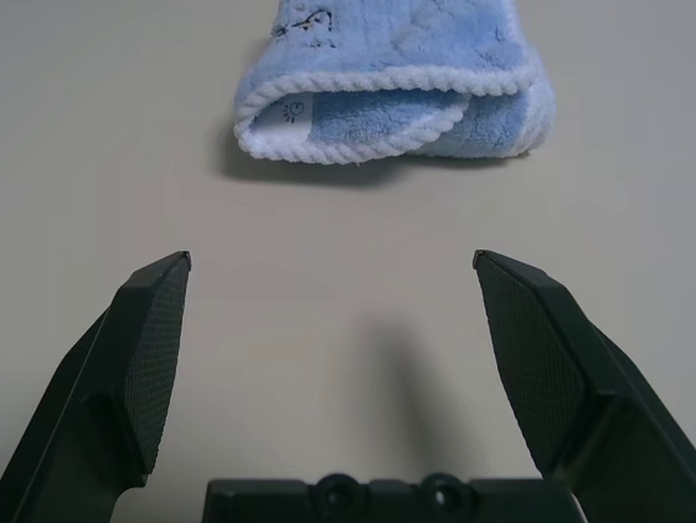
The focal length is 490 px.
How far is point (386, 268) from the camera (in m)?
0.182
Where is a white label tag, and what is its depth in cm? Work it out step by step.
Location: (287, 121)
Opposite edges: (259, 115), (311, 118)
Apparent size = √((311 - 259)² + (118 - 115)²) = 52 px
Real size ≈ 2.0 cm
Depth = focal length · real size / apparent size = 490 · 2.0 / 52 = 18.8 cm
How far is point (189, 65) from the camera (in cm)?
27.2
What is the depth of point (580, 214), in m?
0.194
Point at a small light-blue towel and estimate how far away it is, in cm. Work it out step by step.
Location: (416, 62)
Opposite edges: (253, 65), (537, 54)
Apparent size = √((537 - 253)² + (65 - 54)²) = 284 px
Real size ≈ 11.0 cm
Depth = focal length · real size / apparent size = 490 · 11.0 / 284 = 19.0 cm
